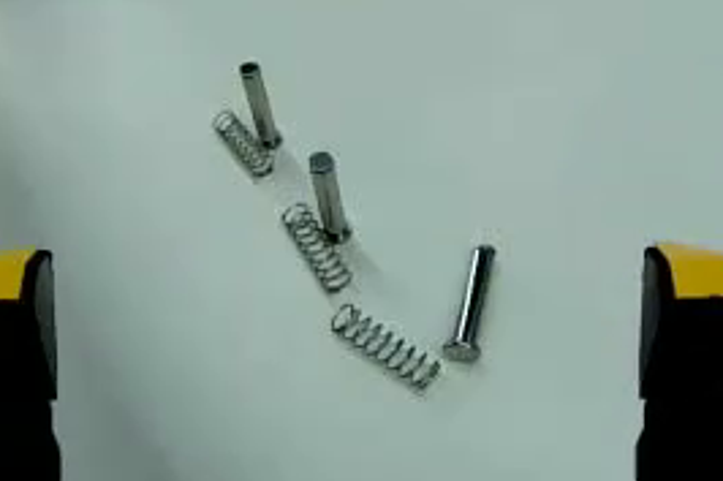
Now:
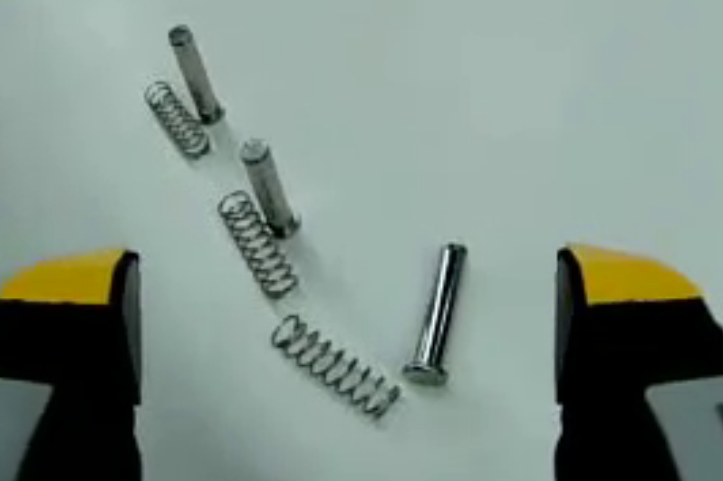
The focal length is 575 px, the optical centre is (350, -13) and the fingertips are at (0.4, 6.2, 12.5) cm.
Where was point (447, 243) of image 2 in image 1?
[477, 244]
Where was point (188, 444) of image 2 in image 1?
[255, 416]
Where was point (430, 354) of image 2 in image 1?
[465, 334]
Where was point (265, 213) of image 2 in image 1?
[323, 221]
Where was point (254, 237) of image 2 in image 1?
[313, 242]
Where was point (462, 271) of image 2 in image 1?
[491, 267]
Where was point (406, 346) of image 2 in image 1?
[444, 328]
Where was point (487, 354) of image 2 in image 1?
[512, 334]
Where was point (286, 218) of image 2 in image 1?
[341, 226]
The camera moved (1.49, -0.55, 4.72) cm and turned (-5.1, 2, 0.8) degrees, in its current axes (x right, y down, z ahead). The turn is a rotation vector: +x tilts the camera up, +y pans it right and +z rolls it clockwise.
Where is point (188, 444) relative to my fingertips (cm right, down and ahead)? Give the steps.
Same point in image 1: (255, 416)
Lens distortion: too large to triangulate
Estimated depth ≈ 15.6 cm
Right of the camera ≈ -5.9 cm
Down from the camera ≈ 16.8 cm
Offset = (right, down, depth) - fingertips = (-5.9, 16.8, 15.6) - (0.4, 6.2, 12.5) = (-6.3, 10.6, 3.1) cm
Is that point where the fingertips would close? no
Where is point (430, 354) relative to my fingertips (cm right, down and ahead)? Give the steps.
Same point in image 1: (465, 334)
Lens distortion: significant, but it mostly cancels in the depth
With the camera's turn undone = (465, 334) rotated by (5.1, -2, -0.8) degrees = (444, 264)
Parallax in y = 264 - 354 = -90 px
Pixels from centre = 264 - (-13) = 277 px
Depth = (focal length * move down - pixels from centre * move ahead) / parallax = (575 * (-0.55) - 277 * 4.72) / (-90) = (-316.25 - 1307.44) / (-90) = -1623.69 / (-90) = 18.0 cm
Right of the camera ≈ 3.0 cm
Down from the camera ≈ 13.5 cm
Offset = (right, down, depth) - fingertips = (3.0, 13.5, 18.0) - (0.4, 6.2, 12.5) = (2.6, 7.3, 5.5) cm
Is that point where the fingertips would close? no
